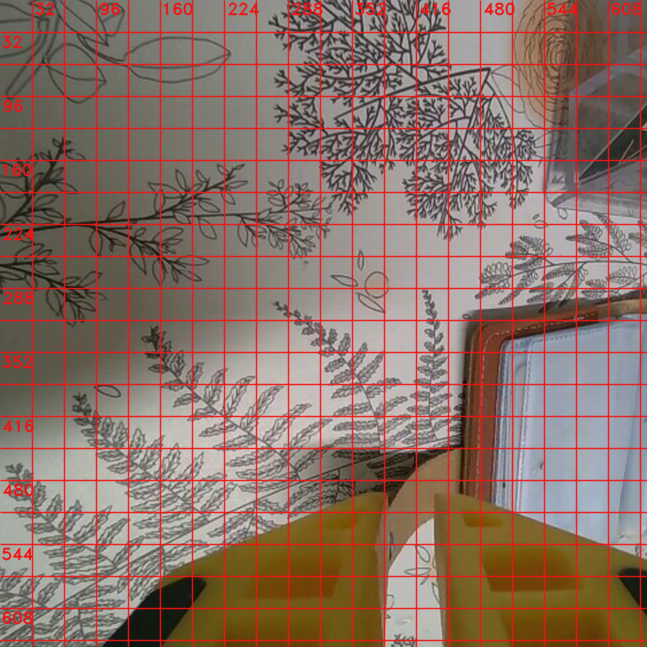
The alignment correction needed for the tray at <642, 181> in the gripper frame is 2.8 inches right and 1.6 inches up.
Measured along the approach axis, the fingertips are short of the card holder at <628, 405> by 3.7 inches.
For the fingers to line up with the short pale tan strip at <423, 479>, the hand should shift 0.2 inches right.
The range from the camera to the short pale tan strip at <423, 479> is 6.3 inches.
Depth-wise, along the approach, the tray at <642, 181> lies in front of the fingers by 3.7 inches.
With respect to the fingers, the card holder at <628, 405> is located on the right.
